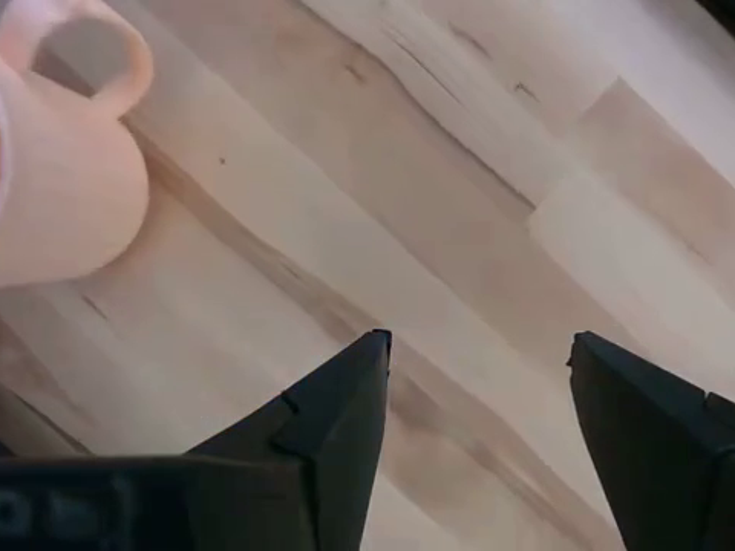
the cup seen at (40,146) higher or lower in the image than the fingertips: higher
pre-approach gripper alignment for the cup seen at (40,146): 140 millimeters left and 39 millimeters up
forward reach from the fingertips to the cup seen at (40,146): 67 millimeters
